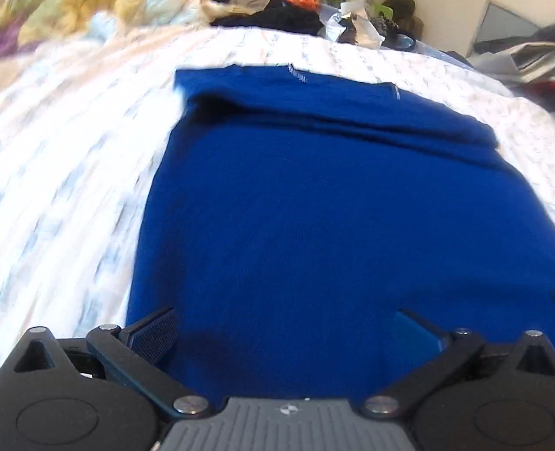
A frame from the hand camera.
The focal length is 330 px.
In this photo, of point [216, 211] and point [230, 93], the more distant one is point [230, 93].
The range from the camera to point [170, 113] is 31 centimeters.
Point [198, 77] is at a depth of 37 centimeters.
